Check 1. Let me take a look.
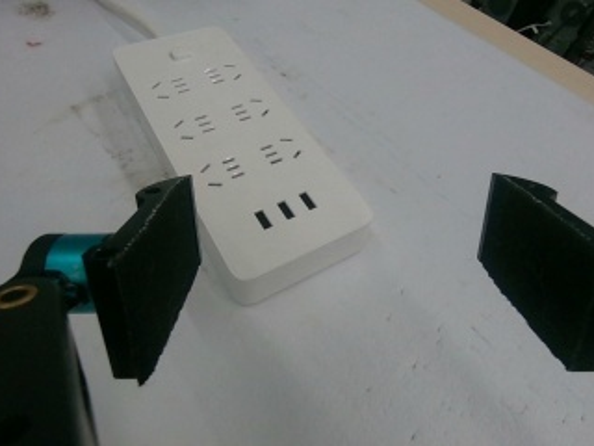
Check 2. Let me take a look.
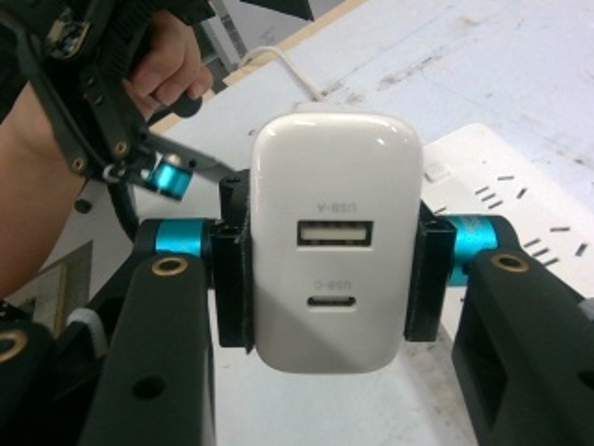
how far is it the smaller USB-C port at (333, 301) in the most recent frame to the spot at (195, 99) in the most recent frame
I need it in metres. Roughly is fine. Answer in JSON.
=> {"answer_m": 0.19}
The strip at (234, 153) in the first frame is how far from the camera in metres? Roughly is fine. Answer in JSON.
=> {"answer_m": 0.24}
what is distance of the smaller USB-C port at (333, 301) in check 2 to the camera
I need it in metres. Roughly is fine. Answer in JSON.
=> {"answer_m": 0.09}
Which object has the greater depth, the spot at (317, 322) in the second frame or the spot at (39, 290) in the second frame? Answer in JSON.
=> {"answer": "spot at (39, 290) in the second frame"}
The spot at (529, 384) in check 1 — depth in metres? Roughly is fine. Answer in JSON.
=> {"answer_m": 0.21}
